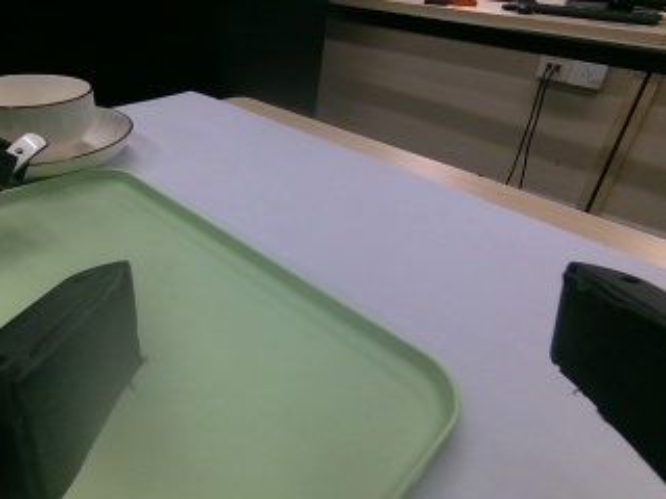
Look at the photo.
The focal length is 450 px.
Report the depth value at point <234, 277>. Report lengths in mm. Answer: 302 millimetres, roughly.
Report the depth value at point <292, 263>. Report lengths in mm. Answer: 326 millimetres, roughly.
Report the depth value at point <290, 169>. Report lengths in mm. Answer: 461 millimetres, roughly.
